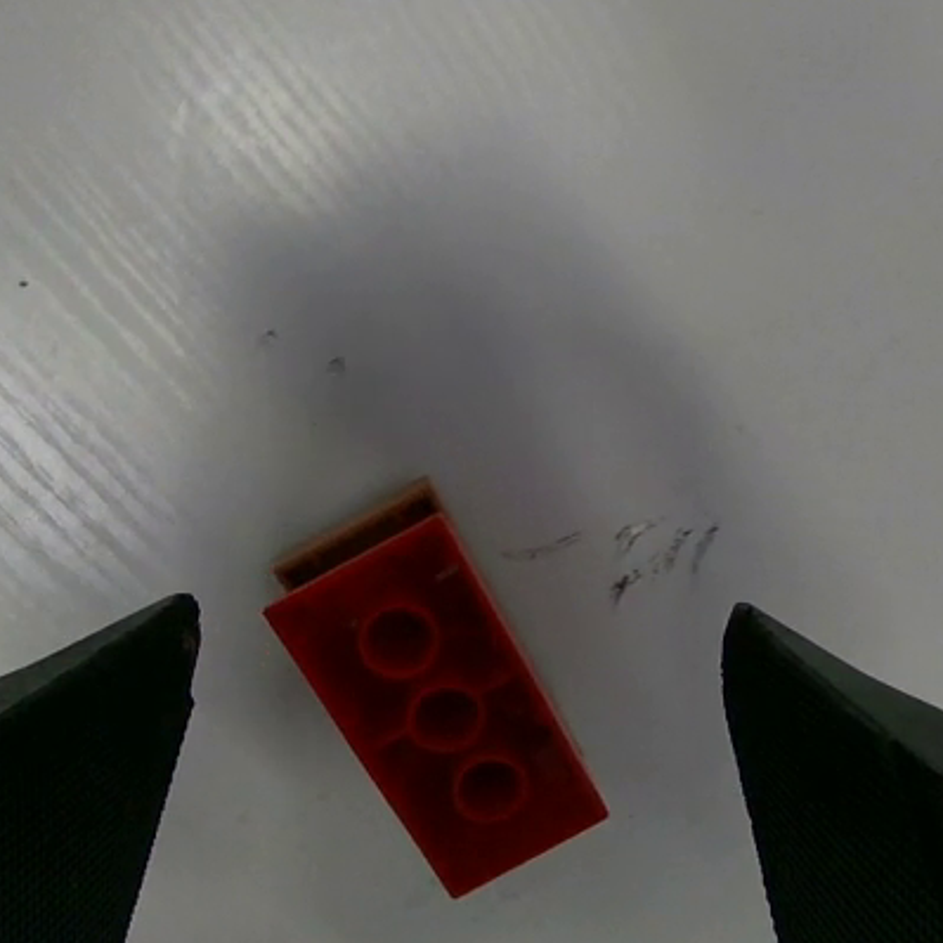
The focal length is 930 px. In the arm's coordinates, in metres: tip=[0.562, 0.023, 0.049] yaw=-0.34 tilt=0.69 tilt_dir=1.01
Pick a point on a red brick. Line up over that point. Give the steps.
Red brick: at (433, 703)
Going straight down, the gripper lands at: (456, 613)
Offset right in the picture ≈ -0.004 m
Offset up in the picture ≈ -0.016 m
Picture right, in the arm's axes = (cos(yaw), sin(yaw)) = (cos(-0.34), sin(-0.34)) = (0.943, -0.333)
Picture up, in the arm's axes = (-sin(yaw), cos(yaw)) = (0.333, 0.943)
Move = offset right × picture right + offset up × picture up = -0.004 × (0.943, -0.333) + (-0.016) × (0.333, 0.943) = (-0.009, -0.014) m
Target = tip + move = (0.562, 0.023) + (-0.009, -0.014) = (0.553, 0.009) m
Length of the move = √((-0.009)² + (-0.014)²) = 0.017 m
Lined up to begin with (within 0.02 m)? 0.017 < 0.02, so yes
